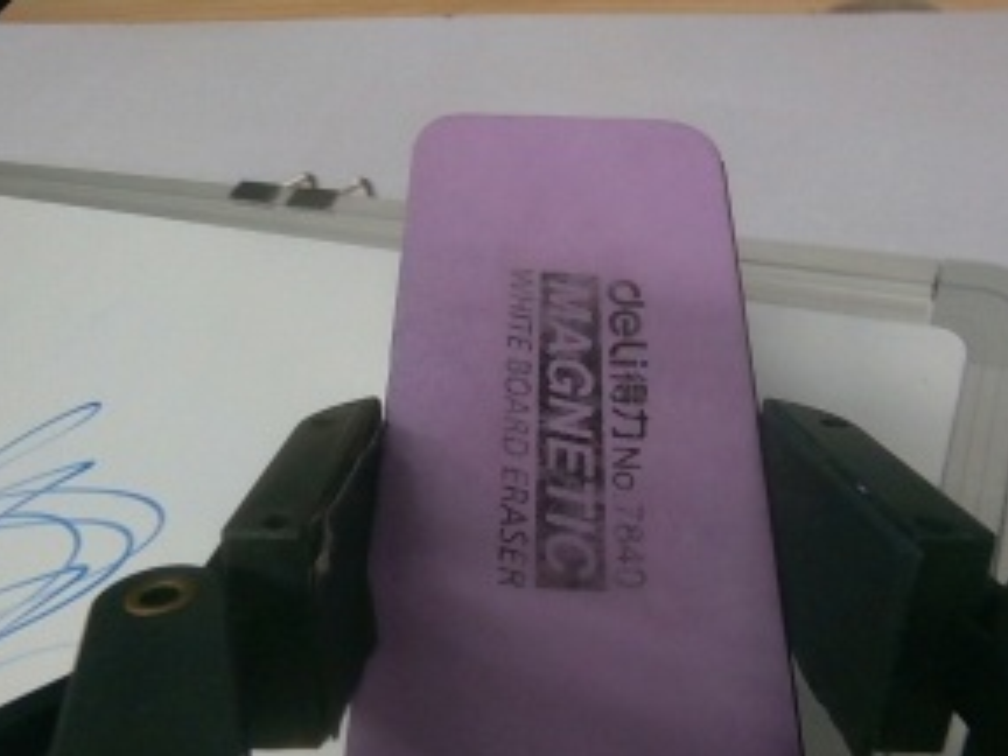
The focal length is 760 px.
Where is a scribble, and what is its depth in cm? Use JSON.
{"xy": [15, 498], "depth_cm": 21.6}
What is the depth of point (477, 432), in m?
0.094
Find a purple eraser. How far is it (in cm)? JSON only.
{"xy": [572, 712], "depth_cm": 8.0}
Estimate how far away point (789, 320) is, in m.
0.171
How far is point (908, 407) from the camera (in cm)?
15.2
